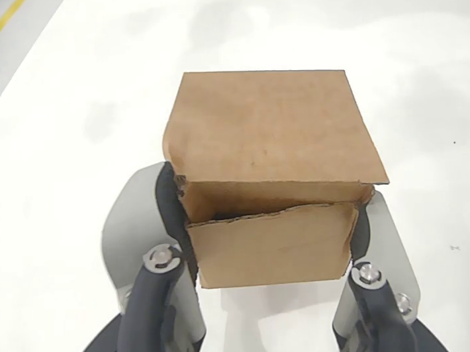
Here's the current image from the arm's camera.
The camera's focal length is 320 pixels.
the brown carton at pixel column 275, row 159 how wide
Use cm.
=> 7.1
